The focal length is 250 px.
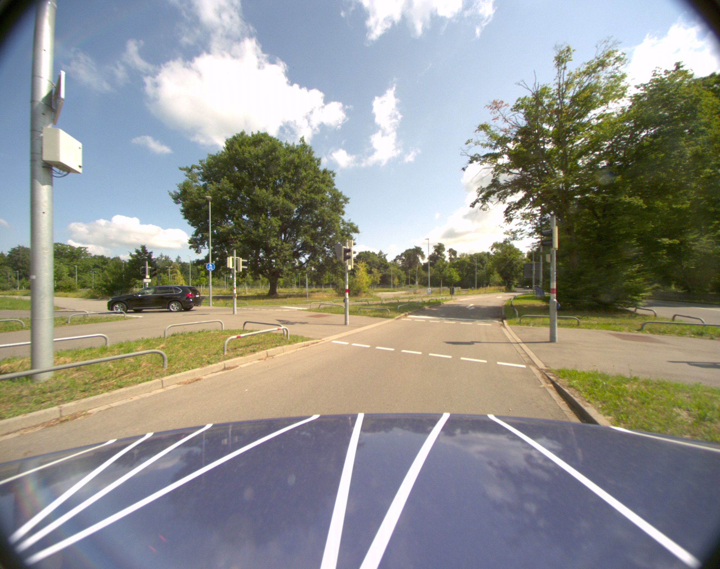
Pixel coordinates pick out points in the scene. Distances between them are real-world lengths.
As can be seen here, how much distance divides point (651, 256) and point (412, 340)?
41.6m

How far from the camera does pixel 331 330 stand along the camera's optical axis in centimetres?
964

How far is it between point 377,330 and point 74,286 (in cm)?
5688

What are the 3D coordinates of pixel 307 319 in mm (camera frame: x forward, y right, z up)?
(12524, -2660, -1611)

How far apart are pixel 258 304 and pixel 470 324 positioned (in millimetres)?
16934

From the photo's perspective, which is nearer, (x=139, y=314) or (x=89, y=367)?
(x=89, y=367)

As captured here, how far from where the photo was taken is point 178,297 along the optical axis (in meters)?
15.8

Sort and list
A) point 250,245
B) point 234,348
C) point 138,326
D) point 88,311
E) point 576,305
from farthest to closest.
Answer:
1. point 250,245
2. point 88,311
3. point 576,305
4. point 138,326
5. point 234,348

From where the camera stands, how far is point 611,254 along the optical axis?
1319cm

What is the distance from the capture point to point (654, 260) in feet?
115

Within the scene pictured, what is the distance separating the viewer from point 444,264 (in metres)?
44.9

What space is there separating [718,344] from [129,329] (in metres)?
19.8

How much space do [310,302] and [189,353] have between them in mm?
17608

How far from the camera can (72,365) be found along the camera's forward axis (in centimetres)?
498

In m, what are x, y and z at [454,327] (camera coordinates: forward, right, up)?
(10.82, 3.99, -1.72)

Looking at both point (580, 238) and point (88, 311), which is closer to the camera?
point (580, 238)

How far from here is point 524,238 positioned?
20168mm

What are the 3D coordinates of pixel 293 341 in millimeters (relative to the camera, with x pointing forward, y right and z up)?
(7367, -1984, -1582)

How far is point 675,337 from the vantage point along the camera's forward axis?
8.27 meters

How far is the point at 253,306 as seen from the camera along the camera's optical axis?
2054 cm

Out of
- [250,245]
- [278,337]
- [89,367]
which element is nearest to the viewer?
[89,367]

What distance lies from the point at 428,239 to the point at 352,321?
29.2 meters

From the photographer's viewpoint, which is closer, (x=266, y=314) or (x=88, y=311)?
(x=266, y=314)
